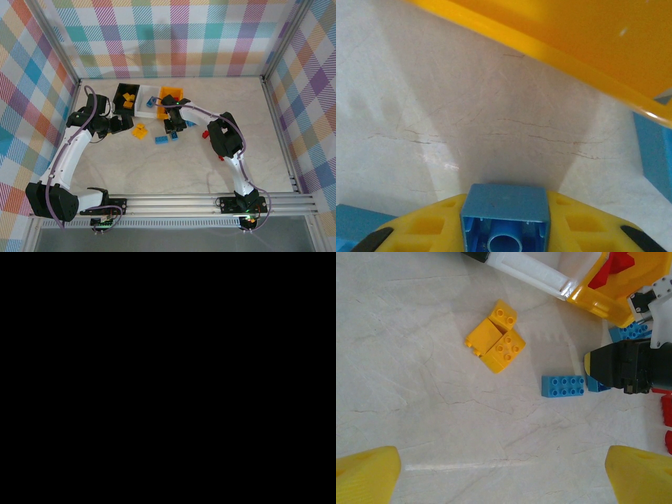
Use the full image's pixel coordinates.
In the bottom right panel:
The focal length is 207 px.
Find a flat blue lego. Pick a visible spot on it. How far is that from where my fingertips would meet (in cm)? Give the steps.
Where the fingertips would meet: at (502, 456), depth ≈ 9.3 cm
Flat blue lego: at (563, 385), depth ≈ 30.5 cm
Forward = object depth − fingertip depth = 30.5 − 9.3 = 21.2 cm
Right of the fingertips ≈ 9.1 cm
Down from the fingertips ≈ -2.5 cm
Total distance = √(forward² + right² + down²) = √(21.2² + 9.1² + (-2.5)²) = 23.2 cm
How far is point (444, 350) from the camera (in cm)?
26.2
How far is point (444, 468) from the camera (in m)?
0.270
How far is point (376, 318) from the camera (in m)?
0.234
